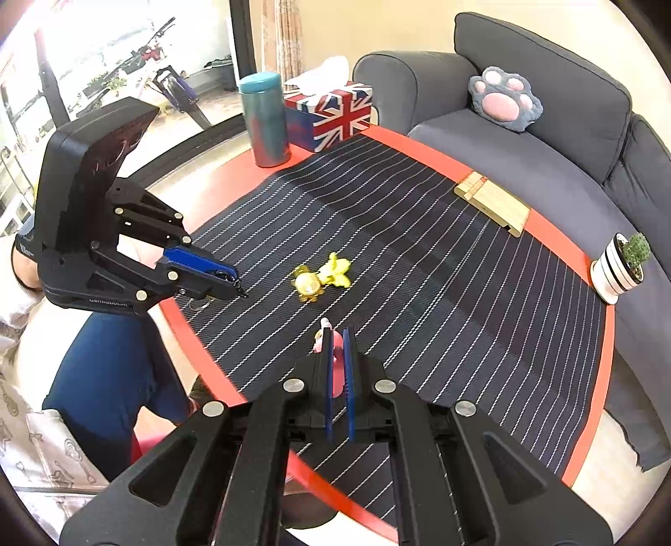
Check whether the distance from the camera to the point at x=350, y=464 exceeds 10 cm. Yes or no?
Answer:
Yes.
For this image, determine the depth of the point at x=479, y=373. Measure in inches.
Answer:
8.8 in.
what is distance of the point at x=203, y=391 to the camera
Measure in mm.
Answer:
571 mm.
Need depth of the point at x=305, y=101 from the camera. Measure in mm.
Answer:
357 mm.
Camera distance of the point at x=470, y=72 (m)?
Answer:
0.654 m.
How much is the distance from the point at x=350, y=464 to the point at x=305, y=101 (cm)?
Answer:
48.5 cm.
